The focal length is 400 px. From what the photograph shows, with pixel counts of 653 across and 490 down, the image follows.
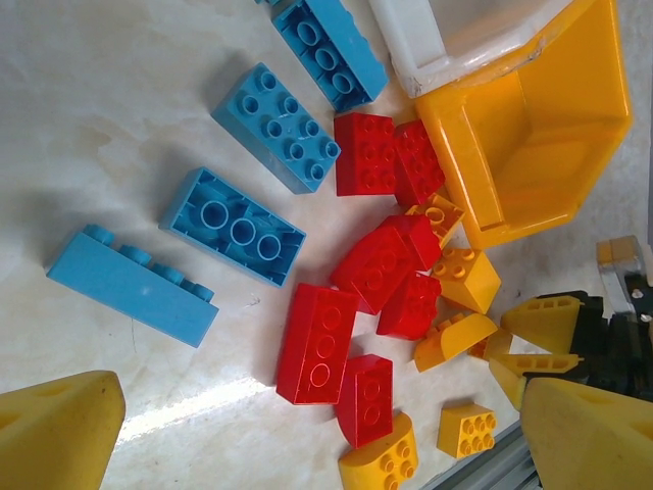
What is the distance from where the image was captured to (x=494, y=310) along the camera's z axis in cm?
36.5

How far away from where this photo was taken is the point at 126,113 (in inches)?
7.02

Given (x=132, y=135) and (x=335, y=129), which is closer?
(x=132, y=135)

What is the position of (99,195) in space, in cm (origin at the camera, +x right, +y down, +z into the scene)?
(-9.6, -2.3, 17.4)

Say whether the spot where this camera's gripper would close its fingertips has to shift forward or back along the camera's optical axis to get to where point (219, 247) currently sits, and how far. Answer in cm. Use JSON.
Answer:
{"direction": "forward", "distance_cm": 9.7}

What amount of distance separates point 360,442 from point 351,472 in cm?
3.3

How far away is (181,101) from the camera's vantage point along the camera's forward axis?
0.19 meters

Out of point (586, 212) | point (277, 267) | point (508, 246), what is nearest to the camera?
point (277, 267)

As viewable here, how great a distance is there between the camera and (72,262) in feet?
0.47

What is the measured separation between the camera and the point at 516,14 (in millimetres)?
240

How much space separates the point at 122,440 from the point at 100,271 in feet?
0.29

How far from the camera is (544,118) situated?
373 mm

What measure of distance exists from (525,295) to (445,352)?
177 millimetres

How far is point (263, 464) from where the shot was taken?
0.754 feet

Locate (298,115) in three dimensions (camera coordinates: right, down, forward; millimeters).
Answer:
(-11, -69, 209)

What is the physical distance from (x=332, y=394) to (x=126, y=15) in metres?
0.21

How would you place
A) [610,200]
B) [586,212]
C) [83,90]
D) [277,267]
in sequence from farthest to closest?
[610,200], [586,212], [277,267], [83,90]

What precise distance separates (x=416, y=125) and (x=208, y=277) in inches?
6.49

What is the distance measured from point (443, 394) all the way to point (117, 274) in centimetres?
27.3

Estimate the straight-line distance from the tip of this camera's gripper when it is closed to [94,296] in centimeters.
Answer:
10.0

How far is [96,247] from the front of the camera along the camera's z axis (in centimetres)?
14.6

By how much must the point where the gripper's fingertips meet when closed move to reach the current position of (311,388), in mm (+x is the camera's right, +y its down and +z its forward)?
(-5, 42, 125)

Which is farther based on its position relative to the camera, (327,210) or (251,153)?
(327,210)

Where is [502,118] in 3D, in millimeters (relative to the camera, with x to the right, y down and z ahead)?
(162, -115, 353)

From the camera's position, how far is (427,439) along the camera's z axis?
31.7 centimetres

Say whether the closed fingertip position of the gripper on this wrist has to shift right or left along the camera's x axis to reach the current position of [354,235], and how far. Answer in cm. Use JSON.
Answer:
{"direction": "right", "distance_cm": 2.2}

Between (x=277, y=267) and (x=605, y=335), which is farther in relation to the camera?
(x=605, y=335)
